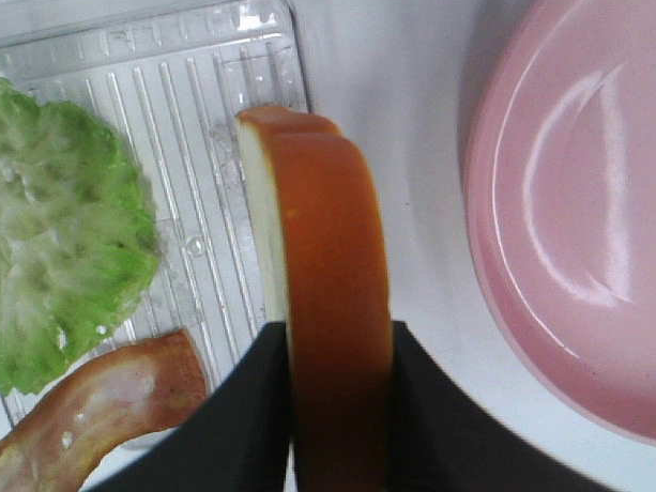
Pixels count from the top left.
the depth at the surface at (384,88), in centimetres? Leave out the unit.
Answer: 21.1
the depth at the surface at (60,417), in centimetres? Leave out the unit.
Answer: 21.8
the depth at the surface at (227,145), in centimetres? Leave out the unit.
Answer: 21.8
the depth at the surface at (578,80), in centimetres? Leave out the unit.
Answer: 20.0
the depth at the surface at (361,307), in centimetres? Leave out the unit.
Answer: 9.0
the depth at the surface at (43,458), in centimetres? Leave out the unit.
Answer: 20.8
